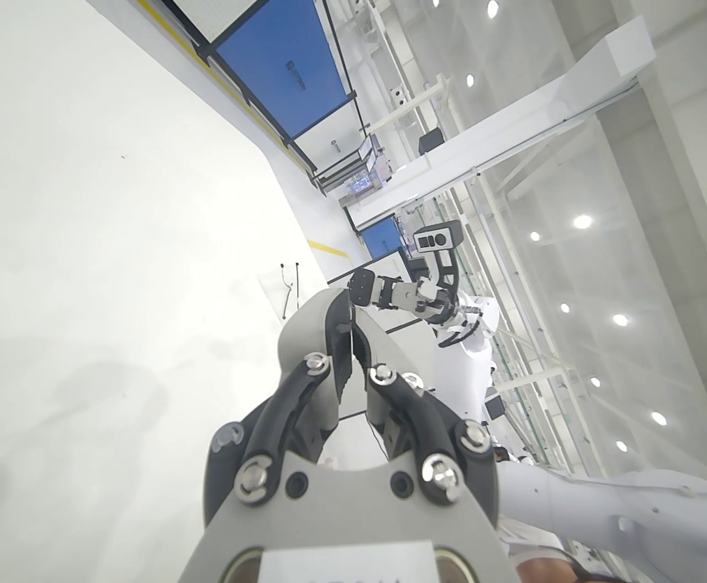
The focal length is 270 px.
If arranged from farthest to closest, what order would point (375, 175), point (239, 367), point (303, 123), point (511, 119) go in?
point (375, 175) → point (303, 123) → point (511, 119) → point (239, 367)

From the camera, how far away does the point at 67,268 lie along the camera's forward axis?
0.173 m

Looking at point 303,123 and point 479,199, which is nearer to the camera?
point 303,123

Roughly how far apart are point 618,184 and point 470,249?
239.0 cm

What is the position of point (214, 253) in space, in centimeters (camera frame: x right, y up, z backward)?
(-17.1, 7.1, -32.8)

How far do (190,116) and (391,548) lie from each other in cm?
54.8

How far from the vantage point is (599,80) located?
1635 mm

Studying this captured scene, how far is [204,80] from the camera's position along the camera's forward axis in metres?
1.607

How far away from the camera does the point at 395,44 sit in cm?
344.1

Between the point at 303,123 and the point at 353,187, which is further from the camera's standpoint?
the point at 353,187

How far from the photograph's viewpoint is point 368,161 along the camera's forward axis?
11.249 feet

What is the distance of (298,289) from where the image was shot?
0.520 meters

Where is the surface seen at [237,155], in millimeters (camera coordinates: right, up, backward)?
(-213, 299, -493)

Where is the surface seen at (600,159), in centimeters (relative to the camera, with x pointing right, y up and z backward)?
(232.3, 136.3, -220.5)

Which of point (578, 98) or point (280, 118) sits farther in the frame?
point (280, 118)

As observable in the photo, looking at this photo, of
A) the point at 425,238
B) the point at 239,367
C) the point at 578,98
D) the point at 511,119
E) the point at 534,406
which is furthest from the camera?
the point at 534,406

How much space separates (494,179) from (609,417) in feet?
12.262

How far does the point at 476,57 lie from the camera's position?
9.405ft

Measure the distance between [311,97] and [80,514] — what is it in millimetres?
3110

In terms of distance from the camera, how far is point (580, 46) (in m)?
1.856

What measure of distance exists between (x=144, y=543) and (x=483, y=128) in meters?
3.306

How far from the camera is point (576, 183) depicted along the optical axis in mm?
2541

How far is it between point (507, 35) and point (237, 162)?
3.596 meters
